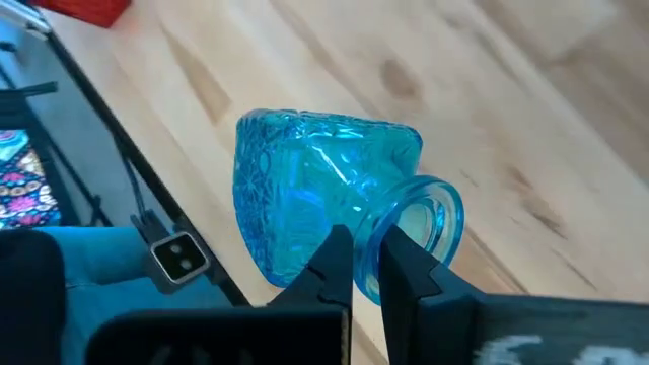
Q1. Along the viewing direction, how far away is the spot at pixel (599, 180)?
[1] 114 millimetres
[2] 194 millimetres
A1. [2] 194 millimetres

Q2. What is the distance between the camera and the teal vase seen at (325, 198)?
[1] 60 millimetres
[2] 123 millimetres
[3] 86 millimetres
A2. [2] 123 millimetres

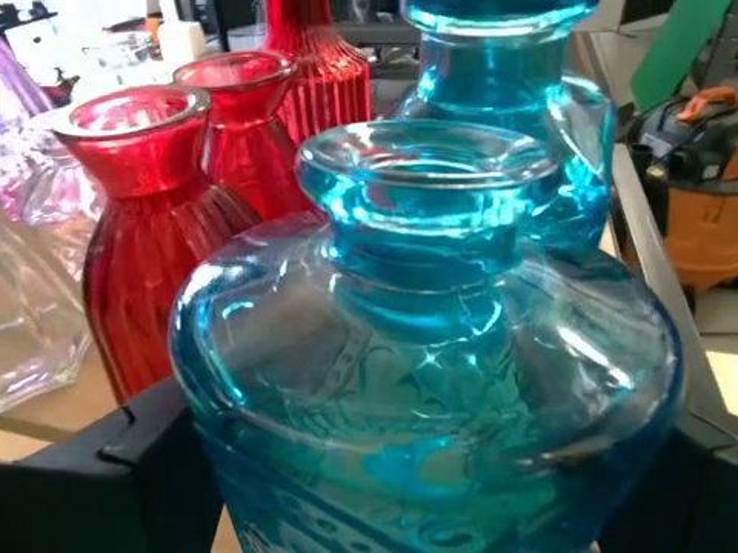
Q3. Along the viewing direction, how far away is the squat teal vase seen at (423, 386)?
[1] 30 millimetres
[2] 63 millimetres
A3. [2] 63 millimetres

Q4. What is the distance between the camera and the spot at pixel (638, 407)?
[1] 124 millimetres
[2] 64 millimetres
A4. [2] 64 millimetres

